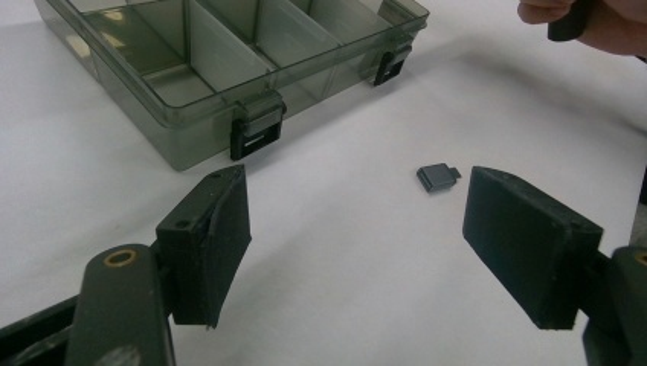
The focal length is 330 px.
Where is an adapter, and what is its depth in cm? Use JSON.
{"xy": [438, 177], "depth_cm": 18.8}
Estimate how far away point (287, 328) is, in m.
0.126
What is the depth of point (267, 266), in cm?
13.8
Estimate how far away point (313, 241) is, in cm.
15.0
